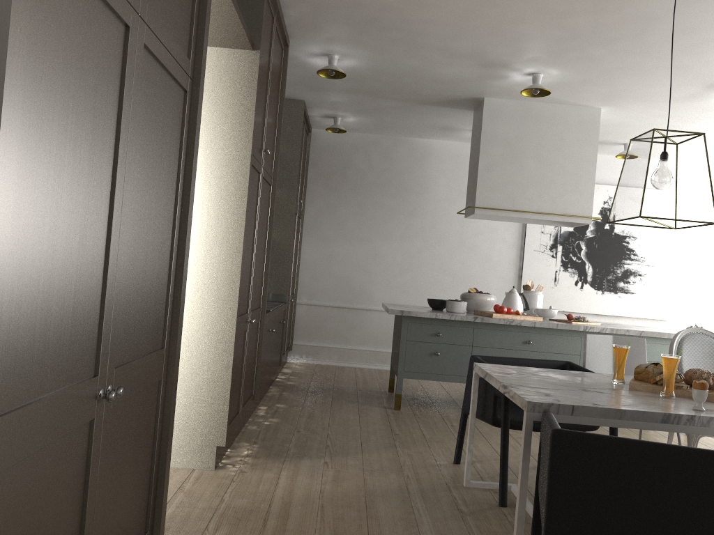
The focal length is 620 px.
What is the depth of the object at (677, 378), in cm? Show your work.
Edge pixels: (660, 375), (684, 382)
True size ≈ 10.5 cm
Size in pixels = sqrt((684 - 660)^2 + (382 - 375)^2) = 25 px
Depth = focal length * true size / size in pixels = 620 * 10.5 / 25 = 260.4 cm
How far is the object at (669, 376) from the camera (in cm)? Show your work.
Edge pixels: (671, 355), (666, 396)
True size ≈ 16.2 cm
Size in pixels = sqrt((671 - 666)^2 + (396 - 355)^2) = 41 px
Depth = focal length * true size / size in pixels = 620 * 16.2 / 41 = 245.0 cm
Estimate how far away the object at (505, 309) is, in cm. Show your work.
Edge pixels: (493, 307), (521, 313)
True size ≈ 20.8 cm
Size in pixels = sqrt((521 - 493)^2 + (313 - 307)^2) = 29 px
Depth = focal length * true size / size in pixels = 620 * 20.8 / 29 = 444.7 cm
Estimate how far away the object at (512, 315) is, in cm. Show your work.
Edge pixels: (473, 313), (542, 318)
True size ≈ 50.7 cm
Size in pixels = sqrt((542 - 473)^2 + (318 - 313)^2) = 69 px
Depth = focal length * true size / size in pixels = 620 * 50.7 / 69 = 455.6 cm
